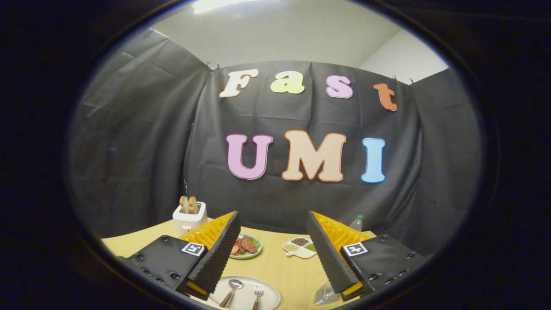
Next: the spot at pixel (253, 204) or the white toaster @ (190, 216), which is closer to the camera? The white toaster @ (190, 216), I think.
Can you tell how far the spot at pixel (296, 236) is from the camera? I'd say 68.2 cm.
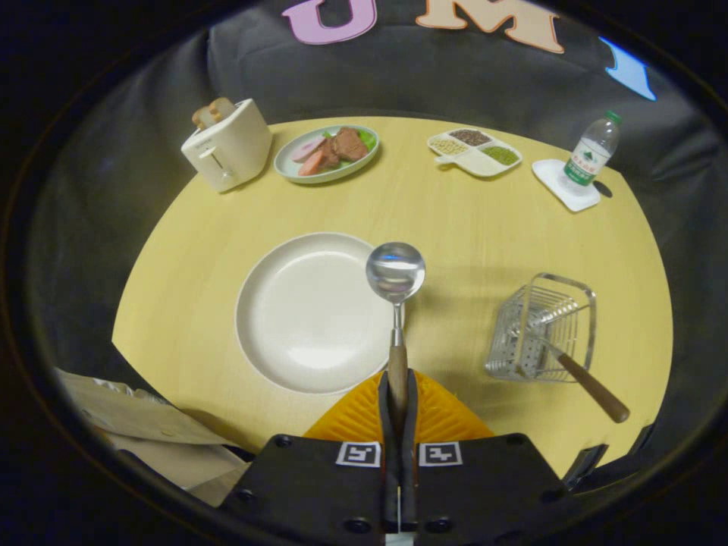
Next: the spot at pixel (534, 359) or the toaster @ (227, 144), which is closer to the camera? The spot at pixel (534, 359), I think.
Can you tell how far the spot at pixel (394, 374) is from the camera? I'd say 12.6 cm.
